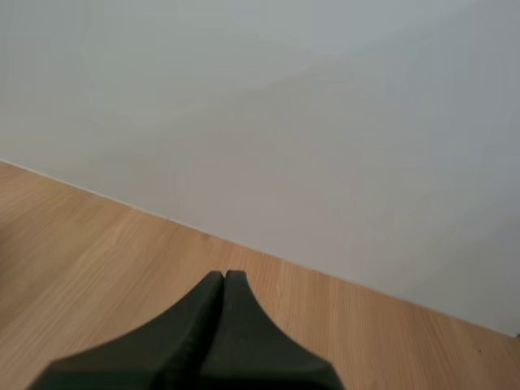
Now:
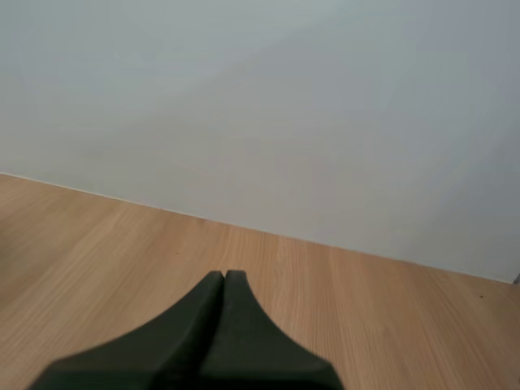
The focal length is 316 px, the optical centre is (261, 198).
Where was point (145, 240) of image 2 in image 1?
[147, 257]
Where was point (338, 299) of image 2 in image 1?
[331, 341]
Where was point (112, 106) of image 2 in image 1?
[125, 117]
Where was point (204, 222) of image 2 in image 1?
[208, 238]
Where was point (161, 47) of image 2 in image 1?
[178, 64]
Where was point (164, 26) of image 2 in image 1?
[183, 43]
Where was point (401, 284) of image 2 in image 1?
[398, 329]
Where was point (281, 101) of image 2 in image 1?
[299, 133]
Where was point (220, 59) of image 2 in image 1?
[239, 84]
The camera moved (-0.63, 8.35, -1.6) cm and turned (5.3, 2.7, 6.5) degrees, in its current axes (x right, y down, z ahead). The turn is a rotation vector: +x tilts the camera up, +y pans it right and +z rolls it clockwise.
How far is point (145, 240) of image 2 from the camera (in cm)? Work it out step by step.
Match in image 1: (147, 257)
Lens distortion: small
Without the rotation = (147, 257) rotated by (-5.3, -2.7, -6.5) degrees = (136, 303)
Disparity in y = 303 - 240 = 63 px
Pixels from centre = 303 - 198 = 105 px
Depth = (focal length * move down - pixels from centre * move ahead) / disparity = (316 * 8.35 - 105 * (-1.6)) / 63 = (2638.6 - (-168)) / 63 = 2806.6 / 63 = 44.5 cm
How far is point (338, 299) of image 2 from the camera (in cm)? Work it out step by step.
Match in image 1: (331, 341)
Lens distortion: small
Without the rotation = (331, 341) rotated by (-5.3, -2.7, -6.5) degrees = (336, 367)
Disparity in y = 367 - 299 = 68 px
Pixels from centre = 367 - 198 = 169 px
Depth = (focal length * move down - pixels from centre * move ahead) / disparity = (316 * 8.35 - 169 * (-1.6)) / 68 = (2638.6 - (-270.4)) / 68 = 2909 / 68 = 42.8 cm
